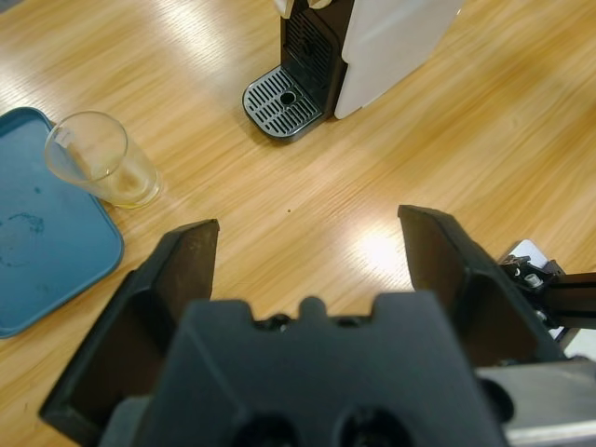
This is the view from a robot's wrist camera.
Question: How far are the surface at 463,20 and the drip tray located at 278,102 from each other?
Answer: 34 centimeters

Question: How far into the scene is the drip tray located at 278,102, counting from the camera?
Answer: 34 centimeters

Question: What distance separates the surface at 574,334 from the surface at 221,75?
Answer: 55 centimeters

